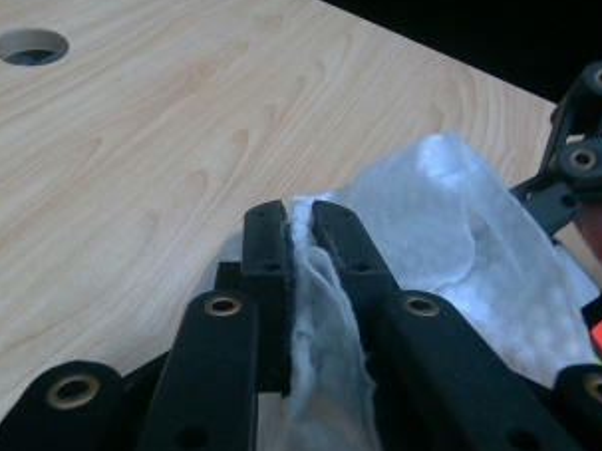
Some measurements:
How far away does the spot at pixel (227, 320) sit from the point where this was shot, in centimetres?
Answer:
about 6.9 cm
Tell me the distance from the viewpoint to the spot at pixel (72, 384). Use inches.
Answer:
about 2.3 in
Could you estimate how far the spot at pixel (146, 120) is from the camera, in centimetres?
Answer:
about 26.7 cm
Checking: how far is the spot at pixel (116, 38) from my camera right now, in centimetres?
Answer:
about 31.5 cm
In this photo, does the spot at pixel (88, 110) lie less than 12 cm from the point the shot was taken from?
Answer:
nope
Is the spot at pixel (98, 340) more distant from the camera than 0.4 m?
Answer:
nope
